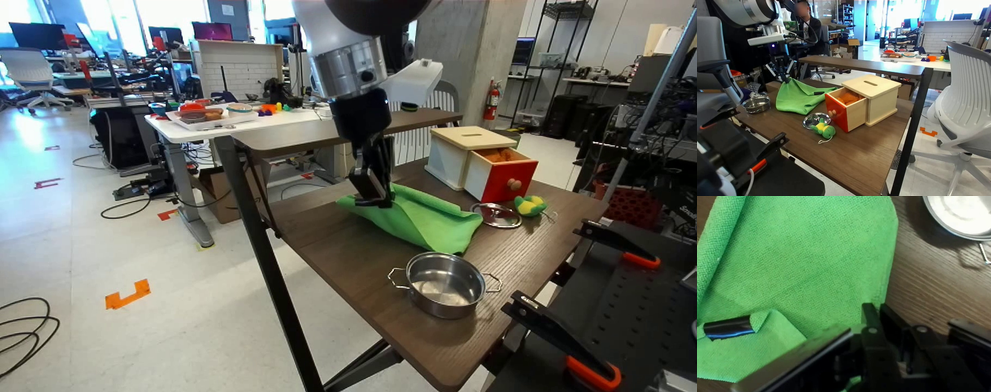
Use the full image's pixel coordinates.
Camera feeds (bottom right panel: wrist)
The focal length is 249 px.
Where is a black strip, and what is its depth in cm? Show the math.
Position in the image: (729, 327)
Edges: (704, 333), (750, 324)
Size in the image = sqrt((750 - 704)^2 + (333 - 324)^2) = 47 px
Real size ≈ 4.4 cm
Depth = focal length * real size / size in the image = 249 * 4.4 / 47 = 23.3 cm
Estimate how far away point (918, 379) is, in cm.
9.5
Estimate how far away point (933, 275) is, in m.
0.23
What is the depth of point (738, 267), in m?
0.24
